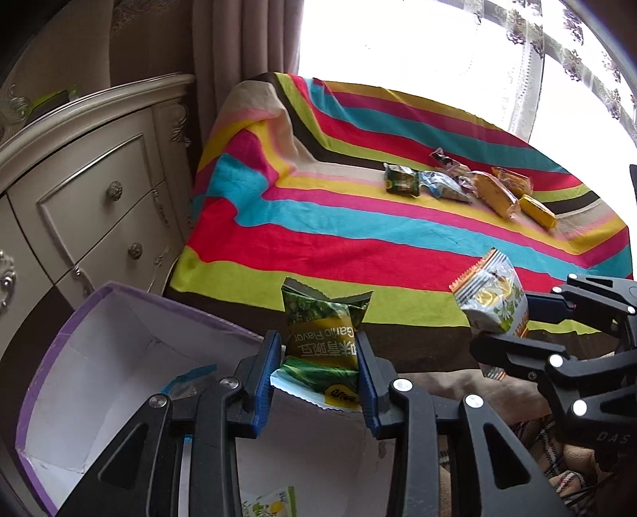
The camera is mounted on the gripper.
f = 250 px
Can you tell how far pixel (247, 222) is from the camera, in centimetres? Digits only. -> 27.2
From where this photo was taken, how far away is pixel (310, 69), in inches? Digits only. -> 18.1
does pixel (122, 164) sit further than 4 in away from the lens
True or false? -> True
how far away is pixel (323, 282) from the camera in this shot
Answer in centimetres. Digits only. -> 22.3
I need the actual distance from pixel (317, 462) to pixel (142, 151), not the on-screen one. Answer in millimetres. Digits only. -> 480
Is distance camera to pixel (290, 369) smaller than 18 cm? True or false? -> True
